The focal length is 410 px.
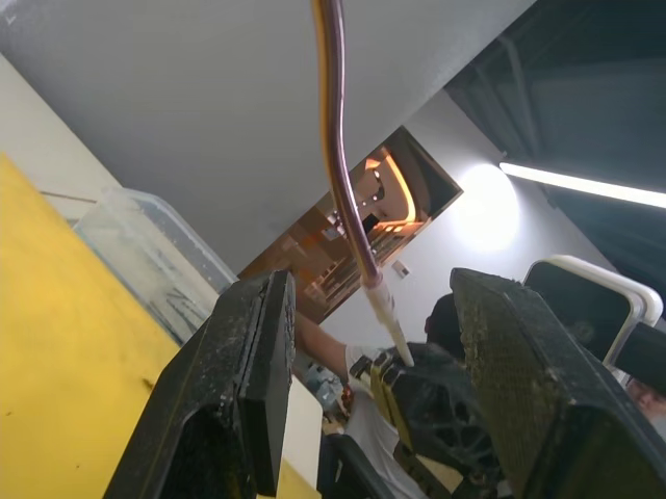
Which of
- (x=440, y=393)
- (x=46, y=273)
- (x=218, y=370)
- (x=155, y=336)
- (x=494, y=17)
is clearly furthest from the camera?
(x=494, y=17)

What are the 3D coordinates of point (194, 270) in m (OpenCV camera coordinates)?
(-0.169, 0.029, 0.495)

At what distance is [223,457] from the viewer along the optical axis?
6.0 centimetres

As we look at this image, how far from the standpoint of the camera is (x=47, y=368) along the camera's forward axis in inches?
8.32

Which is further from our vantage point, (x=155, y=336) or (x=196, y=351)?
(x=155, y=336)

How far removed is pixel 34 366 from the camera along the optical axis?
206 mm

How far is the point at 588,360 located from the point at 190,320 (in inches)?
15.37

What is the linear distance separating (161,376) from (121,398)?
0.697 ft

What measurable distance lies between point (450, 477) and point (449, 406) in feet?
0.07

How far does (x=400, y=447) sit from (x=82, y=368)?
0.611ft

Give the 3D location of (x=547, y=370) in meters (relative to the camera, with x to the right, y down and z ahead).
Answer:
(0.032, 0.018, 0.060)

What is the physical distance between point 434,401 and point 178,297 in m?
0.33

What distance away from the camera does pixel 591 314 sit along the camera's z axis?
164mm

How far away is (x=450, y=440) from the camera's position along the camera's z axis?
14.2 centimetres

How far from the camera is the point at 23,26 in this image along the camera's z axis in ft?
2.10

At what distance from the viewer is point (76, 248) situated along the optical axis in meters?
0.33

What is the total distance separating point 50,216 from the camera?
332mm

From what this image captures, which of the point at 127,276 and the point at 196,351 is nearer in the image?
the point at 196,351

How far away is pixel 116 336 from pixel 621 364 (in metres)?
0.29

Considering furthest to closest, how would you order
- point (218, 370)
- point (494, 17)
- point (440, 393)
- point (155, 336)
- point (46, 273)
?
point (494, 17)
point (155, 336)
point (46, 273)
point (440, 393)
point (218, 370)

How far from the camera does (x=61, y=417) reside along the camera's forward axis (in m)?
0.20

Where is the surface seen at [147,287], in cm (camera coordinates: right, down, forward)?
(-17.3, 3.8, 37.7)
